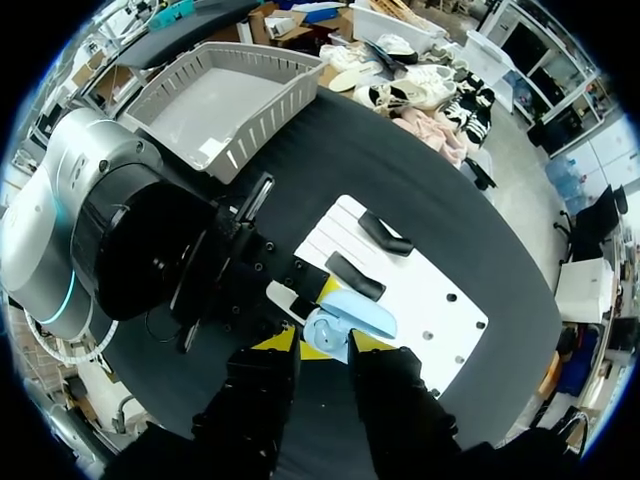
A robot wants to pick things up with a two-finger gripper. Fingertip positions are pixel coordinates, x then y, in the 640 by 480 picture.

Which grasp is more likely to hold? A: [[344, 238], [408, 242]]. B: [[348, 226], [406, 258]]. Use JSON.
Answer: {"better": "B", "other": "slips"}

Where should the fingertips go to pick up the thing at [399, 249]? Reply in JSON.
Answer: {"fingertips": [[370, 250], [390, 224]]}

